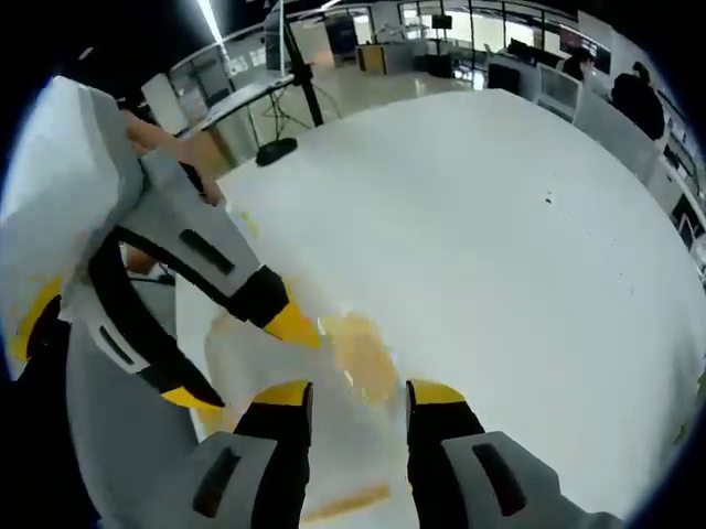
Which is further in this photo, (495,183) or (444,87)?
(444,87)

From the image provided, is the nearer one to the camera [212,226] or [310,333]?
[212,226]

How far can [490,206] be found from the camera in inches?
10.94

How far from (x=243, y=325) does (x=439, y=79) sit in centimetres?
437.2

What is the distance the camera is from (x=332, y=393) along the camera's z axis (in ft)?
0.65

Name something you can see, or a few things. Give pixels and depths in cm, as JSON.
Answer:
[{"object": "black stand", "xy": [308, 88], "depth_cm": 58.6}, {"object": "blurred container", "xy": [298, 369], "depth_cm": 21.4}, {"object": "white table", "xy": [530, 276], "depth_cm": 21.6}, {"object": "yellow latch", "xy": [359, 353], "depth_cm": 21.3}]

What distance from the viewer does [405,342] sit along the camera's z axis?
21.0 cm

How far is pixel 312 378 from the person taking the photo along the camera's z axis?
0.21 metres

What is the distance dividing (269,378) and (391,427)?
0.428ft

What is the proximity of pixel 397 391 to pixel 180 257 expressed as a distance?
194 millimetres

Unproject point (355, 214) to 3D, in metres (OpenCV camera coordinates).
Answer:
(-0.001, -0.077, 0.307)

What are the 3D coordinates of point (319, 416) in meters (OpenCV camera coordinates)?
(-0.035, 0.136, 0.187)

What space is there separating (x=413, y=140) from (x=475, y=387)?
0.43 metres

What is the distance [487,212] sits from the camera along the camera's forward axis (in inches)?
10.78

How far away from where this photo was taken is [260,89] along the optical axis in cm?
42.3

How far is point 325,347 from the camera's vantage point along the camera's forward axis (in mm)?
222

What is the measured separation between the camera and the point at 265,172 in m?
0.43

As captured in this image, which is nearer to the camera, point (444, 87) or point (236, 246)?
point (236, 246)
